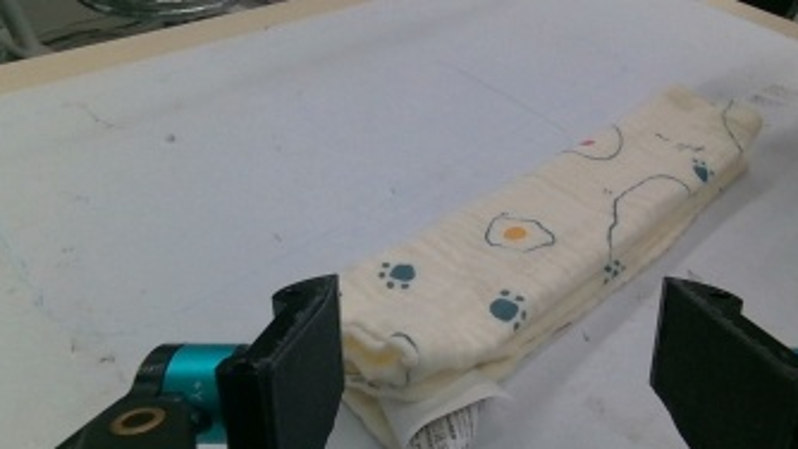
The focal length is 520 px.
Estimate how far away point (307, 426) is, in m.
0.085
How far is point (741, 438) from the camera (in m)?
0.078
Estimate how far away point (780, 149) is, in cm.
34.8
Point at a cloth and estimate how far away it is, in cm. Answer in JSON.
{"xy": [455, 304], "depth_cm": 18.7}
